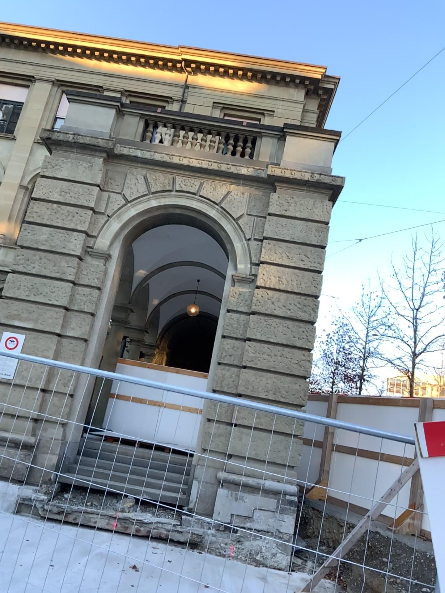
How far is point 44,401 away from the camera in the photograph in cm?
302

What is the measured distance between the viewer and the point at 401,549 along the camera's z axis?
88.6 inches

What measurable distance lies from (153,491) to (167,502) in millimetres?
96

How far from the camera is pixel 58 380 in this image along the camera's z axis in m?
3.04

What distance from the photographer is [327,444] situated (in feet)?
8.11

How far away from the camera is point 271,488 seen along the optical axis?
8.14ft

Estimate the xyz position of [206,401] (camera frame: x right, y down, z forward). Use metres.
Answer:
(-0.08, 0.61, 2.71)

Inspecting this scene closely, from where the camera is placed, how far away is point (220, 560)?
94.8 inches

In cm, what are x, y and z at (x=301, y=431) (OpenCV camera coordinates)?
(40, 71, 251)

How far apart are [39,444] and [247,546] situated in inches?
53.6

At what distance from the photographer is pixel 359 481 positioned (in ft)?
7.78

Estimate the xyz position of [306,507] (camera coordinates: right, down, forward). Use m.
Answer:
(0.41, 1.07, 2.43)

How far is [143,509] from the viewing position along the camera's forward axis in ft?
8.63

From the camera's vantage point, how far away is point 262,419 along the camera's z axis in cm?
258
